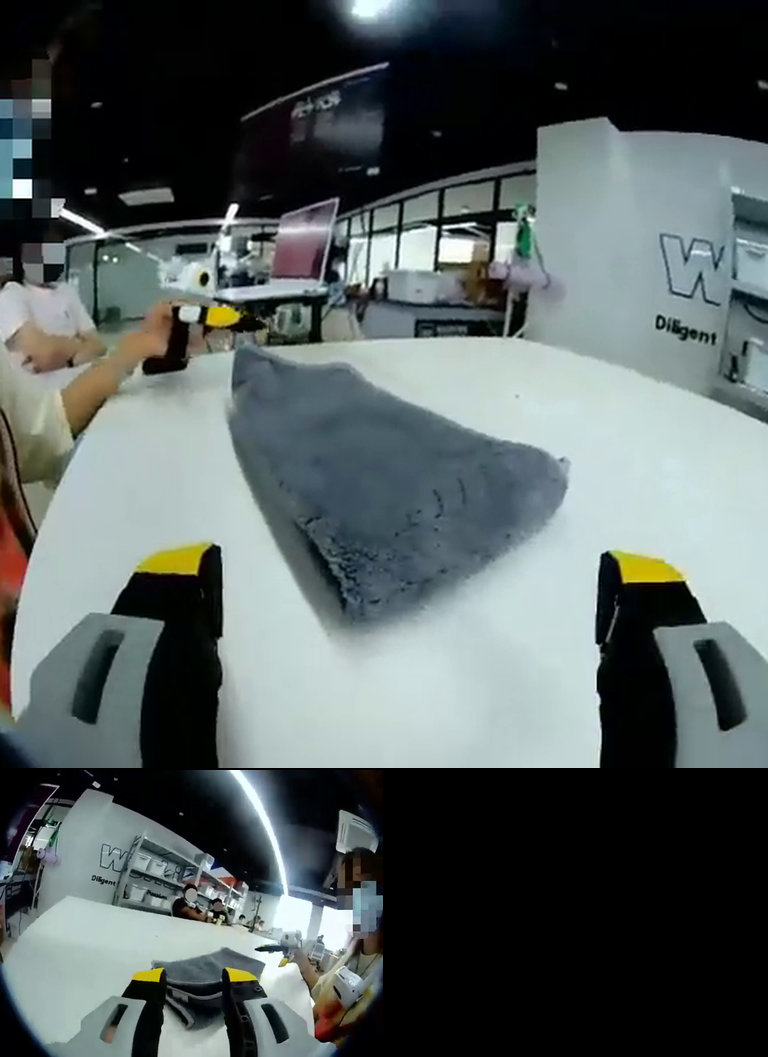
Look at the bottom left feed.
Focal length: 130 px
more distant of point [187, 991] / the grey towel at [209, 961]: The grey towel at [209, 961].
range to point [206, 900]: 4.15 meters.
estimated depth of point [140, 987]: 0.07 meters.
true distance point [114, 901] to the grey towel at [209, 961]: 2.53 meters.
